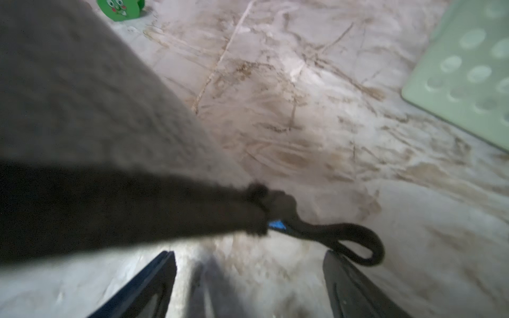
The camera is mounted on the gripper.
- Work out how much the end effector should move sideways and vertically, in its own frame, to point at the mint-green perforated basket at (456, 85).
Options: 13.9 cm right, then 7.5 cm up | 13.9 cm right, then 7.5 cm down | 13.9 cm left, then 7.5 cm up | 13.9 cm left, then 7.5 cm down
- 13.9 cm right, then 7.5 cm up
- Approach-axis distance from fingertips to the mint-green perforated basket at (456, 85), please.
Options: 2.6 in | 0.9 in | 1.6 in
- 2.6 in
